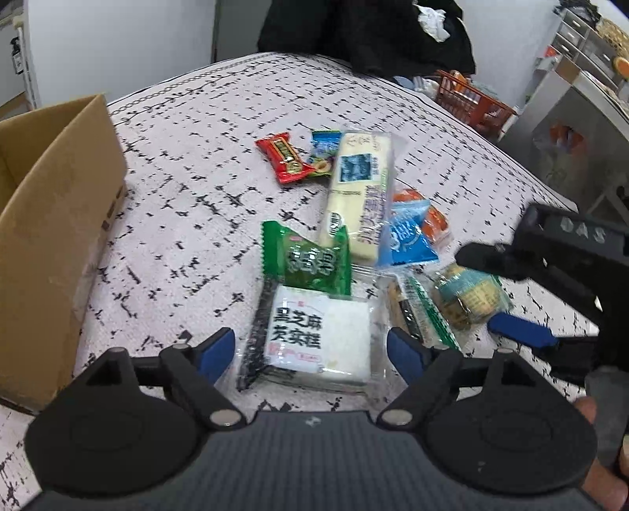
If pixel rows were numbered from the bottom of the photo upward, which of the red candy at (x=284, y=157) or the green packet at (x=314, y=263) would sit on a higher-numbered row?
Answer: The red candy.
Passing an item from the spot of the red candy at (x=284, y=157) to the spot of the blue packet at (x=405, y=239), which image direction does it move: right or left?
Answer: Right.
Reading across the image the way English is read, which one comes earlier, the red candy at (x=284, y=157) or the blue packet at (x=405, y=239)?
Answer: The red candy.
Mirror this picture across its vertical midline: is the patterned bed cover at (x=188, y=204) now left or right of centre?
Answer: Right.
